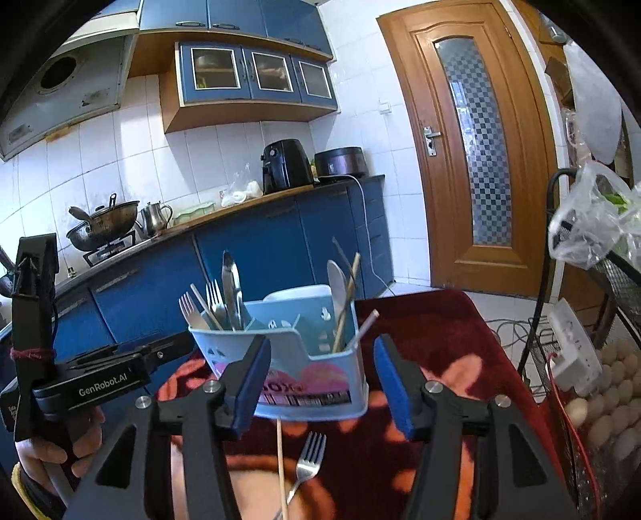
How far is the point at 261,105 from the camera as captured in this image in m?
1.04

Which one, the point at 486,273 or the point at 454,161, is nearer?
the point at 454,161

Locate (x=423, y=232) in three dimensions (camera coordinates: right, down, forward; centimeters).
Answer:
(66.2, -29.6, 148.3)

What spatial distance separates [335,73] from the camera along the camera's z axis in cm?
129.1

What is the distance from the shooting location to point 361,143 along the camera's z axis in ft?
4.80

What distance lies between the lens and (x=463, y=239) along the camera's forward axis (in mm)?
1294

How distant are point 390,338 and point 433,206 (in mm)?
1455

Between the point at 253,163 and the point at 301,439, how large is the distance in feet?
4.20

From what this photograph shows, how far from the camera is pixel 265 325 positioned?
298mm

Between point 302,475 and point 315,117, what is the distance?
194.7cm

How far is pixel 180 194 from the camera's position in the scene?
3.489ft

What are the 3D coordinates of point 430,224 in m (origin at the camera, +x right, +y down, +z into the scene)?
(0.675, -0.332, 1.397)

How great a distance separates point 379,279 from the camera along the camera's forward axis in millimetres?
1600

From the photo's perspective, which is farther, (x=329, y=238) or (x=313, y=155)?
(x=313, y=155)

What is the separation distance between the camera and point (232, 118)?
1.11 metres

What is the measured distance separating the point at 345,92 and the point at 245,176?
38.45 inches

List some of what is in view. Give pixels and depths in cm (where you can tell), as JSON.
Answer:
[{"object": "single wooden chopstick", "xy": [281, 468], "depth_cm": 19.6}, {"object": "wire rack", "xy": [549, 215]}, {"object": "light blue utensil caddy", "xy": [305, 360], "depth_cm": 22.9}, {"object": "dark red patterned cloth", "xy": [433, 340], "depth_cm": 34.9}, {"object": "loose metal fork", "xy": [307, 464], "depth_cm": 20.1}]

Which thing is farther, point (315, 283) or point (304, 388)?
point (315, 283)
